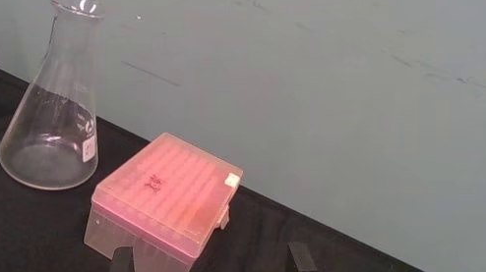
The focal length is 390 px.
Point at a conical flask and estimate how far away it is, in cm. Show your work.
Position in the image: (47, 150)
Endpoints: (36, 188), (101, 8)
Size in pixels = √((101 - 36)² + (188 - 8)²) = 191 px
Physical size ≈ 15.3 cm
Distance = focal length × physical size / size in pixels = 390 × 15.3 / 191 = 31.2 cm
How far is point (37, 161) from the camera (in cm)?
31.0
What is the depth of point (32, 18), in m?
0.744
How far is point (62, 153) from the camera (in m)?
0.312
